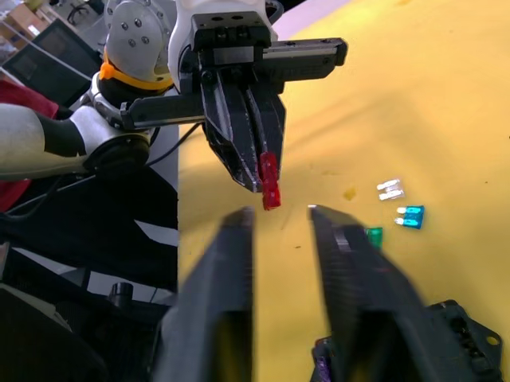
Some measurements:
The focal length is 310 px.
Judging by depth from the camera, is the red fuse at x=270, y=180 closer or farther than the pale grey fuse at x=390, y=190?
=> Closer
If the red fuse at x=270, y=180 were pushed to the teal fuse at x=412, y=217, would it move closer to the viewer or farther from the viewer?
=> Farther
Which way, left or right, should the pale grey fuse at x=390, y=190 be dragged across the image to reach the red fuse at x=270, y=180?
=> Left
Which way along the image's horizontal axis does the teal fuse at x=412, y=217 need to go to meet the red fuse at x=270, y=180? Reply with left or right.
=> Left
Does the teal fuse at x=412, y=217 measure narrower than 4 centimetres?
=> Yes
